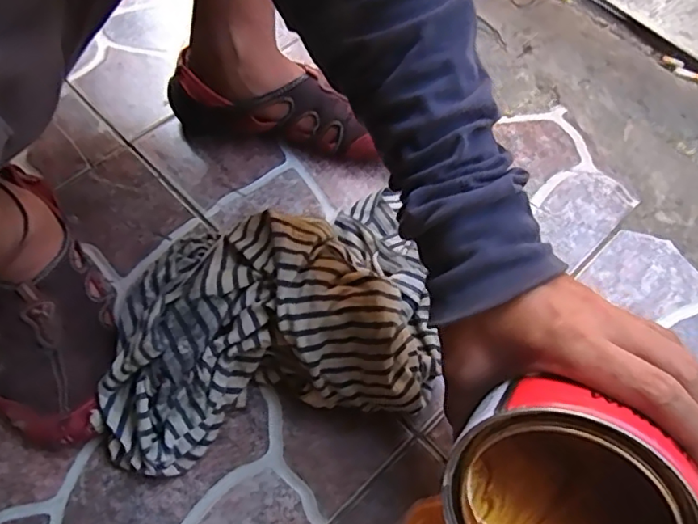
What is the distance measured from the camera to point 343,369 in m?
0.380

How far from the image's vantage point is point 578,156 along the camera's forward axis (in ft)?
1.834

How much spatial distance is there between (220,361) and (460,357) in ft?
0.609

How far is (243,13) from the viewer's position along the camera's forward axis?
469mm

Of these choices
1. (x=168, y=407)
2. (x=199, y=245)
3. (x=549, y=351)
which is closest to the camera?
(x=549, y=351)

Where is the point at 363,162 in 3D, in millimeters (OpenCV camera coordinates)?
(14, -98, 539)

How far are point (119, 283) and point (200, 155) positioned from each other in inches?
6.18

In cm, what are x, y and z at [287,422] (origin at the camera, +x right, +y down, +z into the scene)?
(-4.7, 12.3, 41.8)

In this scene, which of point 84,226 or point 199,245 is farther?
point 84,226

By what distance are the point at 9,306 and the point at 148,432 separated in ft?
0.505

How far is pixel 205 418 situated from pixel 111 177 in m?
0.279

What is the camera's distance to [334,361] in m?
0.379

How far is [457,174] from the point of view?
0.271m

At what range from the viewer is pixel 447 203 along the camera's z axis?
271 mm

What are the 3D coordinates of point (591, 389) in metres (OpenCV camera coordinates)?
(0.105, 0.055, 0.237)

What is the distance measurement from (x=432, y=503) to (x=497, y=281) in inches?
7.07

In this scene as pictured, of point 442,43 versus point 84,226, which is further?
point 84,226

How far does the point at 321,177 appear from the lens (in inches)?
21.15

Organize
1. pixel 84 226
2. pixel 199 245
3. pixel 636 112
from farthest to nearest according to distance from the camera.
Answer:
pixel 636 112, pixel 84 226, pixel 199 245

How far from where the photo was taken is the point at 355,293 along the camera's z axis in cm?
38.0

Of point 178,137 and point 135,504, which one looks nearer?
point 135,504

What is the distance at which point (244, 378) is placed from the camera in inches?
16.13

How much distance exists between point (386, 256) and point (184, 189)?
0.214 metres
